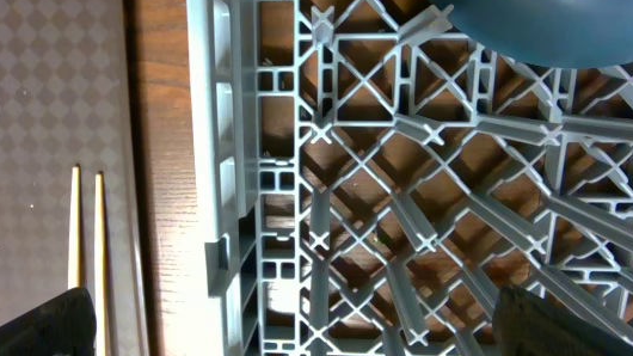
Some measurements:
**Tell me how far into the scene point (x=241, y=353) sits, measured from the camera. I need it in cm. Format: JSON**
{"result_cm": 24.7}

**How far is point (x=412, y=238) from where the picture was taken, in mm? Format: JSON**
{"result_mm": 202}

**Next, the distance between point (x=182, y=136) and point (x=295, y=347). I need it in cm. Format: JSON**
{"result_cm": 18.2}

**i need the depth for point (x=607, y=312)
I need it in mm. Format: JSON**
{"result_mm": 222}

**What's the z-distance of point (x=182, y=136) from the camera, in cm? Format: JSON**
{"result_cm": 27.7}

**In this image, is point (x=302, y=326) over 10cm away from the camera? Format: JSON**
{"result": true}

